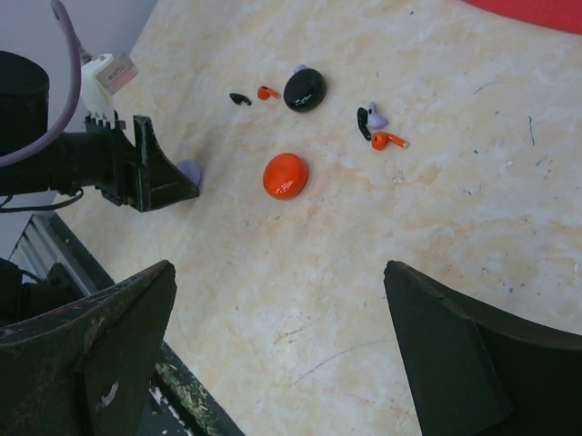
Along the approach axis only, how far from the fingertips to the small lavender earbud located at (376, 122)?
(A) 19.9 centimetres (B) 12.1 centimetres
(A) 19.9 centimetres
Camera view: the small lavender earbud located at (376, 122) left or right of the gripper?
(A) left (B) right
(B) right
